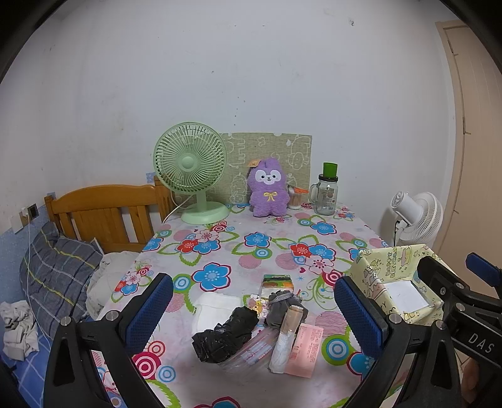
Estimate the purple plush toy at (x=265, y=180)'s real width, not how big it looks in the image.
Approximately 120 millimeters.
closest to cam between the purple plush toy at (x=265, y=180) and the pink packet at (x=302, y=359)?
The pink packet.
